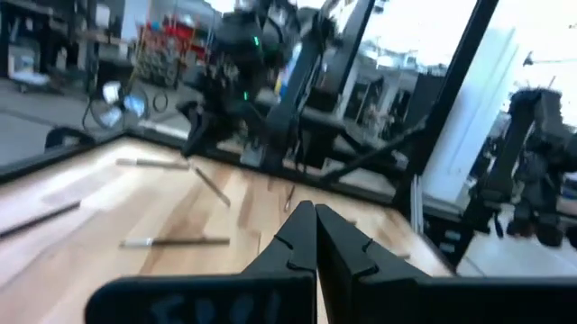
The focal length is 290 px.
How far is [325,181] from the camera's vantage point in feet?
1.968

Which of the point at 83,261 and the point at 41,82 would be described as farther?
the point at 41,82

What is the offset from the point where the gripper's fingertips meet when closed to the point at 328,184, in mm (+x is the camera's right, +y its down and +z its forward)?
(65, 22, 474)

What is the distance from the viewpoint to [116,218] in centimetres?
31.9

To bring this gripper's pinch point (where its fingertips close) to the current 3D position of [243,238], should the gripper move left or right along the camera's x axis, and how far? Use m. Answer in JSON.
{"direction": "left", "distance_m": 0.068}

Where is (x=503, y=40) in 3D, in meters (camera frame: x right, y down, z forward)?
(2.065, -1.204, 2.807)

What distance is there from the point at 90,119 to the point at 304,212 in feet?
9.034

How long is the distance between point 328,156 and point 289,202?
11.89 inches

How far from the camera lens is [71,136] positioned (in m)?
0.443

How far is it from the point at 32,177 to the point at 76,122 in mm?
2294

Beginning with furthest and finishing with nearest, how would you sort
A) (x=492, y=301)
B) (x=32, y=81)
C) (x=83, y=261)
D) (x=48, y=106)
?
1. (x=32, y=81)
2. (x=48, y=106)
3. (x=83, y=261)
4. (x=492, y=301)

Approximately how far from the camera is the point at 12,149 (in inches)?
65.61

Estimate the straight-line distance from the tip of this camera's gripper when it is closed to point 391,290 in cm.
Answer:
6.4

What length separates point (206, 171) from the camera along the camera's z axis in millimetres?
477

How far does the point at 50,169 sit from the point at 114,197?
0.092 metres

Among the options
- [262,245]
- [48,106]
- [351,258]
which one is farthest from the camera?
[48,106]

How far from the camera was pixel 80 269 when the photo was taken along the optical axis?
0.250 metres

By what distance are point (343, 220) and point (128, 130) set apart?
0.537 m

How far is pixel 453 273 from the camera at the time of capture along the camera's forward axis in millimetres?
438

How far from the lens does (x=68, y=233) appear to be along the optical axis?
28.0 cm

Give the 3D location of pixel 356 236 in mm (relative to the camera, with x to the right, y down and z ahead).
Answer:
(17, 19, 77)

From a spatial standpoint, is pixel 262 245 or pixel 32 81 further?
pixel 32 81

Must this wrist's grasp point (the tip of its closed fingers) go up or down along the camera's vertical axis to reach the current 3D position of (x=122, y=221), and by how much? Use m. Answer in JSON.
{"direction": "down", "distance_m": 0.044}

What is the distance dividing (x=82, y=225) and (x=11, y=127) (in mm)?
2248

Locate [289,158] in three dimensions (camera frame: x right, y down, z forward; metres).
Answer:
(-0.003, -0.013, 0.640)

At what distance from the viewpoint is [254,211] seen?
0.418m

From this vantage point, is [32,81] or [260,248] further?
[32,81]
